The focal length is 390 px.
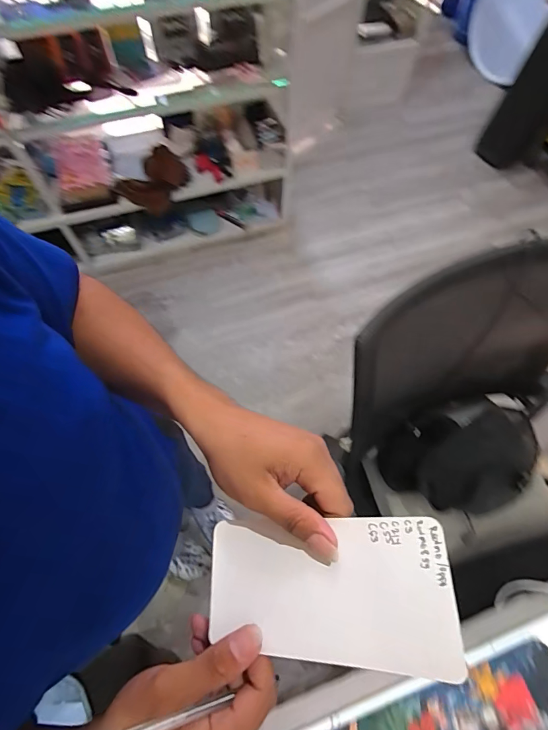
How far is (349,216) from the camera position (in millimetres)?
1871

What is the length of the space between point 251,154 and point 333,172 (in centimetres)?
54.6

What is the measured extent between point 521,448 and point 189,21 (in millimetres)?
1673

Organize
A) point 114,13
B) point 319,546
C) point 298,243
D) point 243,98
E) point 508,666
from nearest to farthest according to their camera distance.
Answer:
point 319,546 < point 508,666 < point 114,13 < point 243,98 < point 298,243

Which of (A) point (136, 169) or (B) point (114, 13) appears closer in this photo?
(B) point (114, 13)

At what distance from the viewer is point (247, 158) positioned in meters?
1.535

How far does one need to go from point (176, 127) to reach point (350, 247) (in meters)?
0.907

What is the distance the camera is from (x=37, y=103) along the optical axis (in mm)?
1343

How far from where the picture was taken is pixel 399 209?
192.5 cm

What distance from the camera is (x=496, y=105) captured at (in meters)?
2.213

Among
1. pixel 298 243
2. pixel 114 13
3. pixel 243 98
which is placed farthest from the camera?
pixel 298 243

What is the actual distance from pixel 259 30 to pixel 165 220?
2.652 feet

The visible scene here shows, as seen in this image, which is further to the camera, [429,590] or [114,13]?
[114,13]

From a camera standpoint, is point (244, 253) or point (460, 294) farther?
point (244, 253)

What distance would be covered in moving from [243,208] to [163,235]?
0.400 metres

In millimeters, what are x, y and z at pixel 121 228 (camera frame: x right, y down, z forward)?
(-679, -609, 1718)

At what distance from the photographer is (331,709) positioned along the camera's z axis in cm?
53.9

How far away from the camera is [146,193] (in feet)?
5.123

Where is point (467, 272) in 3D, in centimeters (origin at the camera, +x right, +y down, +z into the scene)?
(27.3, -13.1, 54.4)

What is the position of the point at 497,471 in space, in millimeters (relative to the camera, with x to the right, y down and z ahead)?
(459, 219, 793)

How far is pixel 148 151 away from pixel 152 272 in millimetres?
484

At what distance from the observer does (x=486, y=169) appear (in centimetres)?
206.4

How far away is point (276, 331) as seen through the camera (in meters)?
1.639
